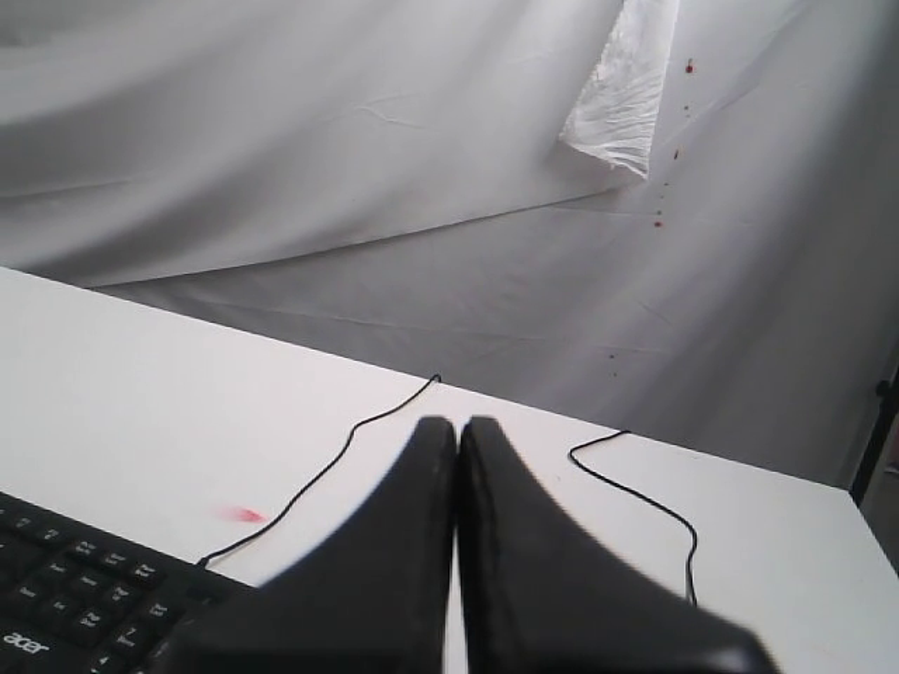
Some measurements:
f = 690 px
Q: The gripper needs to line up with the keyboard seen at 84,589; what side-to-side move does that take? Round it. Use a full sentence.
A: To line the gripper up with the keyboard seen at 84,589, it needs to move 0.18 m to the left.
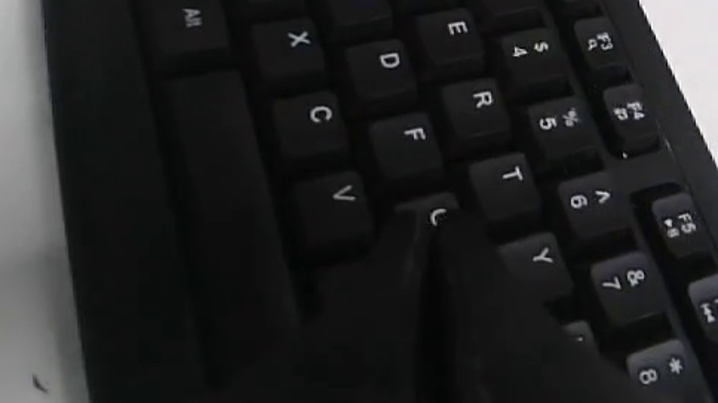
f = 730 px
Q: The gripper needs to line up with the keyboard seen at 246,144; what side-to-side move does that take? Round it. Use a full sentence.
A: To line the gripper up with the keyboard seen at 246,144, it needs to move 0.04 m to the left.
